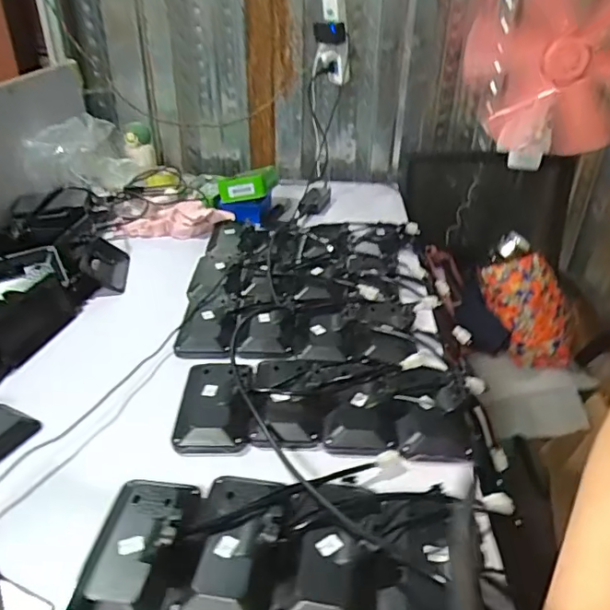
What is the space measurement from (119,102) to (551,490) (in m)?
1.478

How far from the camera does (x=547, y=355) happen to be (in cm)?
129.8

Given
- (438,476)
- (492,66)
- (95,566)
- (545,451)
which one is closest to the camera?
(95,566)

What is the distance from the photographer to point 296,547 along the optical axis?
51.9cm

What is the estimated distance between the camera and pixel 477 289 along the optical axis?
49.44 inches

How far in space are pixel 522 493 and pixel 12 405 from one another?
1023mm

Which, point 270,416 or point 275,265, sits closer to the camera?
point 270,416

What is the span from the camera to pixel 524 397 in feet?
4.105

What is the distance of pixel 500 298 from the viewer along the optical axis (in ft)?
4.233

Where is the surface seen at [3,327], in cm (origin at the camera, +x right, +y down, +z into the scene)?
(-45.5, 3.4, 80.9)

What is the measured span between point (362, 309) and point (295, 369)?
0.190 meters

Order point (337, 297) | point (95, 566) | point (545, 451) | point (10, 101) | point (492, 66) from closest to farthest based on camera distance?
point (95, 566) → point (337, 297) → point (10, 101) → point (545, 451) → point (492, 66)

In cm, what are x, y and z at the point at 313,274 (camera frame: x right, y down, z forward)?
(1.6, -5.7, 99.8)

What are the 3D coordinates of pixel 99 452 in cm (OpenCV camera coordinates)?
(-27.0, 19.4, 70.4)

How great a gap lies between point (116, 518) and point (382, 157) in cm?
132.8

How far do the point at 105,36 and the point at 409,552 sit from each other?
1494mm

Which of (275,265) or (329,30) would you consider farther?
(329,30)

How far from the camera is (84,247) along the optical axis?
1006 millimetres

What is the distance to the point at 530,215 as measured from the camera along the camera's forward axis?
5.079 ft

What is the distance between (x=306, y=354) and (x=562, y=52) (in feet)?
2.971

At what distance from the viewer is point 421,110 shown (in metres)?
1.402

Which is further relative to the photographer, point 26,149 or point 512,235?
point 512,235

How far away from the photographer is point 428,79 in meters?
1.343
